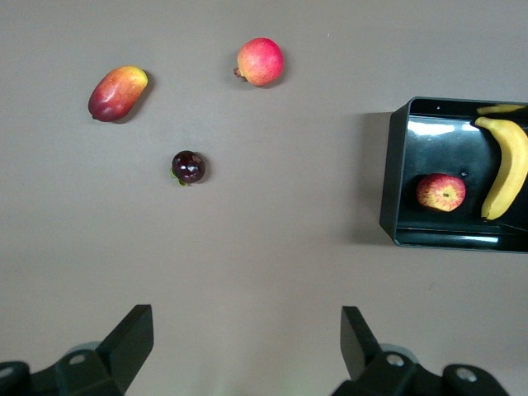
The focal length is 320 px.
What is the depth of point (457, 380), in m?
0.094
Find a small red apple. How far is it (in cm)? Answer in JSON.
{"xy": [440, 191], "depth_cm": 54.7}
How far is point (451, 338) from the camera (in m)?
0.654
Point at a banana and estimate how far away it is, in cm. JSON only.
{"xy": [512, 139], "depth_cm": 55.9}
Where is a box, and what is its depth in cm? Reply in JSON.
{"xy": [433, 135], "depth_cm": 59.8}
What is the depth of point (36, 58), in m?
0.598
